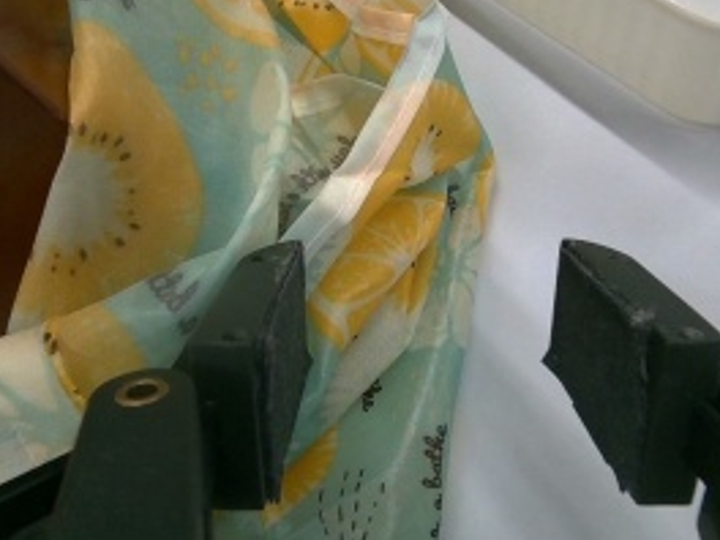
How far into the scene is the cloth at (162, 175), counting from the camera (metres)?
It's 0.095m away.
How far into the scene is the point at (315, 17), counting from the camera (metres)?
It's 0.156m away.
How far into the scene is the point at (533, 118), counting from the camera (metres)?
It's 0.173m away.
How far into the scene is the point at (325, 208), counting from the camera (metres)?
It's 0.099m away.
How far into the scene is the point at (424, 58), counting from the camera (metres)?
It's 0.119m away.
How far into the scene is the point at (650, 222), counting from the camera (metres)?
It's 0.149m away.
